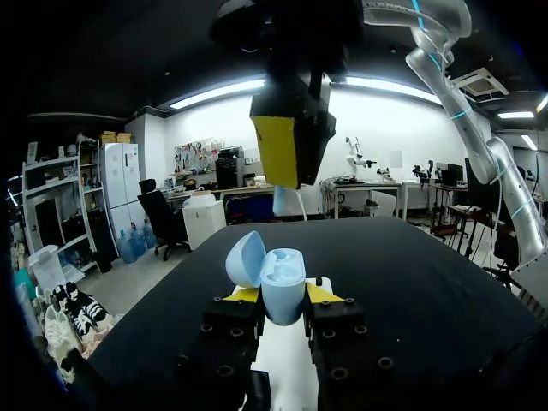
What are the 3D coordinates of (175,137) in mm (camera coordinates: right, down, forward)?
(-2310, -1634, 3003)

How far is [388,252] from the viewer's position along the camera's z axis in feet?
1.22

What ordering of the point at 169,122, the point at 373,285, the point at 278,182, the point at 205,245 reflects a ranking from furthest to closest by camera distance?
the point at 169,122, the point at 205,245, the point at 373,285, the point at 278,182

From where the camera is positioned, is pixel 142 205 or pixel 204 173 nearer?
pixel 142 205

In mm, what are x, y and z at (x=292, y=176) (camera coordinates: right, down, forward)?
(3, -19, 88)

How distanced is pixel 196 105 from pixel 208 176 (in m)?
1.59

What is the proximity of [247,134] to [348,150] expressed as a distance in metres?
1.78

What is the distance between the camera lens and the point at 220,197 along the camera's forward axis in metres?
2.71

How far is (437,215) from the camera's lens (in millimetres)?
2415

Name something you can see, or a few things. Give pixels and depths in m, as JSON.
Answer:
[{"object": "small pale earbud", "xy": [279, 200], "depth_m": 0.114}]

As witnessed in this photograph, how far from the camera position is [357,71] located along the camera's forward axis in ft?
6.78

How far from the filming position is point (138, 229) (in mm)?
2150

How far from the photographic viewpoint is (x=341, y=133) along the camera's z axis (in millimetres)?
2800

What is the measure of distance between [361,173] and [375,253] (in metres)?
2.55

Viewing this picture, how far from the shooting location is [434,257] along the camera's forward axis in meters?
0.31

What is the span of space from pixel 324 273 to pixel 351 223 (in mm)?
330

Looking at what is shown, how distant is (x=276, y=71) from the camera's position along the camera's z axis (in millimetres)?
61

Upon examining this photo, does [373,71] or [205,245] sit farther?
[373,71]
